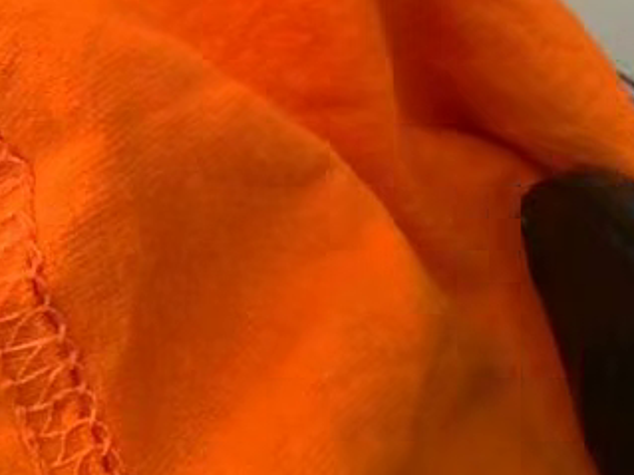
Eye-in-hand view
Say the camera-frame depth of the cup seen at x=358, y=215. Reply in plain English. I'd need a view that shows the cup, and this one doesn't.
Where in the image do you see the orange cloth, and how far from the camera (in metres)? x=161, y=177, 0.065 m
